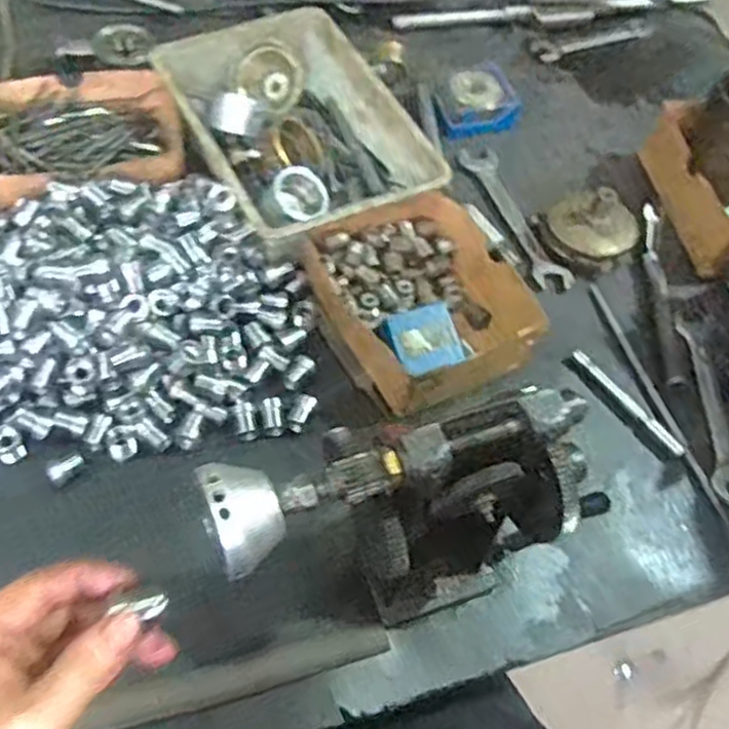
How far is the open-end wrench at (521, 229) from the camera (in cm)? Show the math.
Edges: (467, 149), (561, 292)
True size across the line of sight ≈ 15.5 cm
Size in pixels = √((561 - 467)² + (292 - 149)²) = 171 px
Focal length ≈ 740 px
Distance from the camera = focal length × true size / size in pixels = 740 × 15.5 / 171 = 67.1 cm
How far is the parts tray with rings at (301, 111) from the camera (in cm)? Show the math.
Edges: (151, 51), (450, 180)
True size across the line of sight ≈ 28.5 cm
Size in pixels = √((450 - 151)² + (180 - 51)²) = 326 px
Distance from the camera = focal length × true size / size in pixels = 740 × 28.5 / 326 = 64.7 cm
